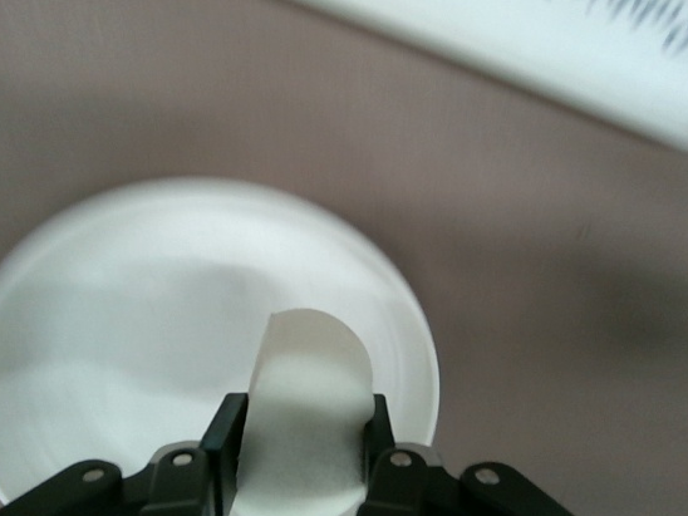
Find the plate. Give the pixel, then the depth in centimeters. x=117, y=314, 20.5 cm
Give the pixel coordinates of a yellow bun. not in this picture
